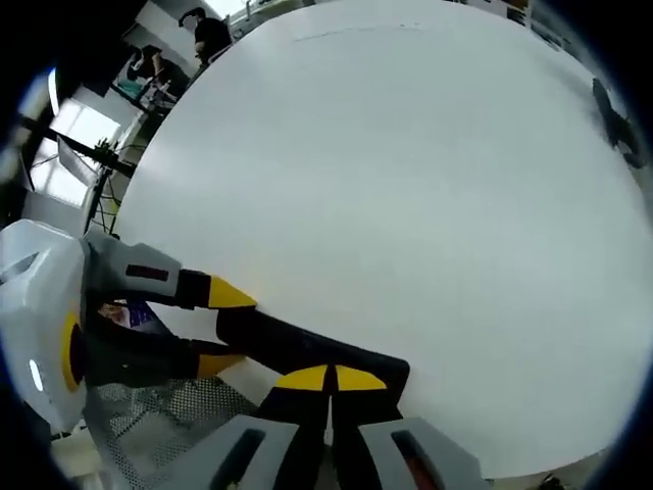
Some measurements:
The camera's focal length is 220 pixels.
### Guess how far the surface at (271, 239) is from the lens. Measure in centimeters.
About 17.3 cm.

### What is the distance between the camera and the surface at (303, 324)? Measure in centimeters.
The depth is 15.1 cm.

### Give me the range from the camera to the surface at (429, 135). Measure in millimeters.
Approximately 143 mm.

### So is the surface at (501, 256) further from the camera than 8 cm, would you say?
Yes

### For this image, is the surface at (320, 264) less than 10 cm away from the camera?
No

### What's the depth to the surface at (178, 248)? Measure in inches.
About 8.8 in.

